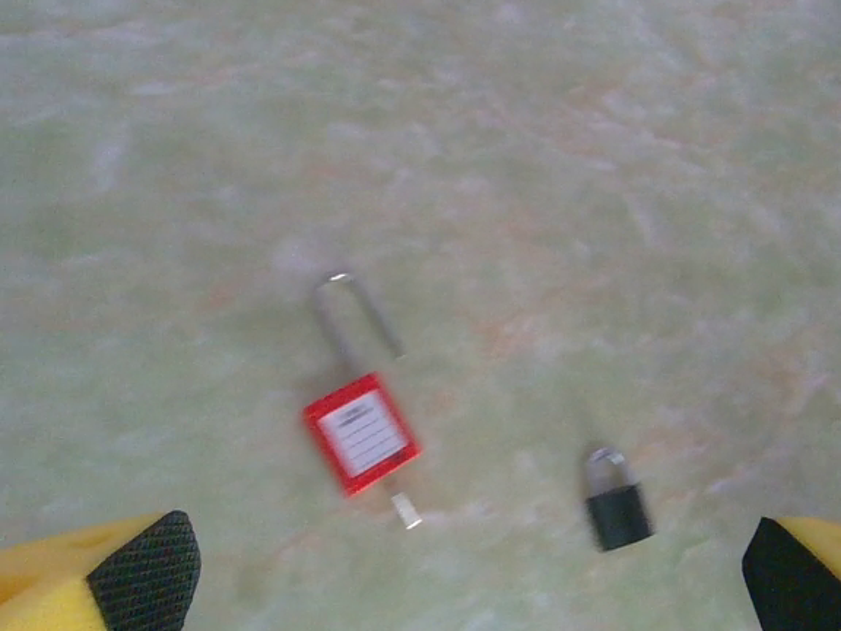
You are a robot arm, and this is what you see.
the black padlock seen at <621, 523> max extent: 0.052 m.
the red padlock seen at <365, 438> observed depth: 0.261 m.
